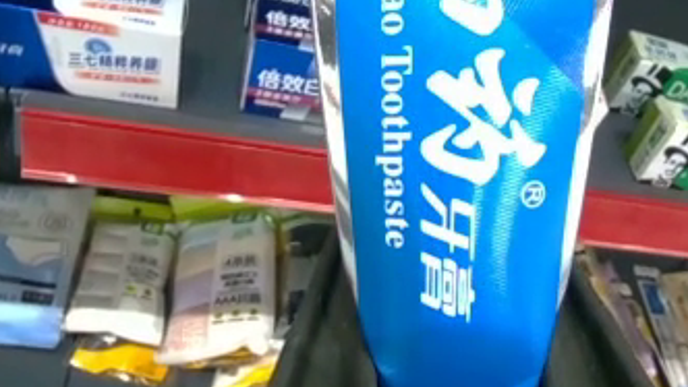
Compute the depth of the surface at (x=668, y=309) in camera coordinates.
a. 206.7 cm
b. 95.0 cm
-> b
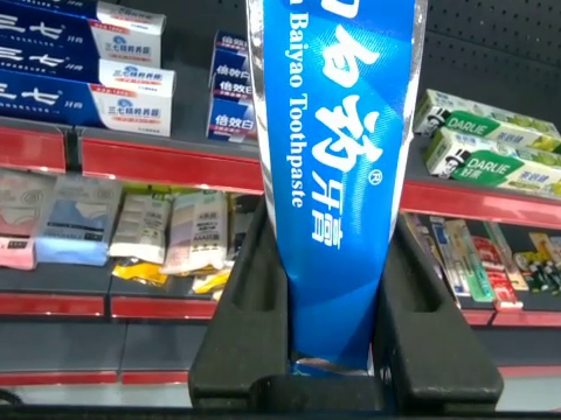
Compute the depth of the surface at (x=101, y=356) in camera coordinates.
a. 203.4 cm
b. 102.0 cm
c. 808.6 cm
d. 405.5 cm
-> b
